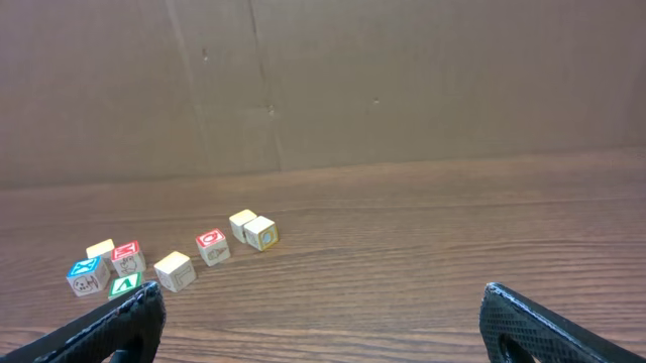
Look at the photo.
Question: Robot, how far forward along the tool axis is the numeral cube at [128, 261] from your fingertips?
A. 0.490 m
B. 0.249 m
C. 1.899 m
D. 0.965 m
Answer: B

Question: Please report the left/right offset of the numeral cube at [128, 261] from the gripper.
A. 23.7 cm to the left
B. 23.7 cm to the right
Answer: A

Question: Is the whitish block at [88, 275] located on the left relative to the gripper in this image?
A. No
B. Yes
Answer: B

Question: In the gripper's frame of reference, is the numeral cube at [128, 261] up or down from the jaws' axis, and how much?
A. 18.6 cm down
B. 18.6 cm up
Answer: A

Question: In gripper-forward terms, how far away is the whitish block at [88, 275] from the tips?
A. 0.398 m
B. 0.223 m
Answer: B

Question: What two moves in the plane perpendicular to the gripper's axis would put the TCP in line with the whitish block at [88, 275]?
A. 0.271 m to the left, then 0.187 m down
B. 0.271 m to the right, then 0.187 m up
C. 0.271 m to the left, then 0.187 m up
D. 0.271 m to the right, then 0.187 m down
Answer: A

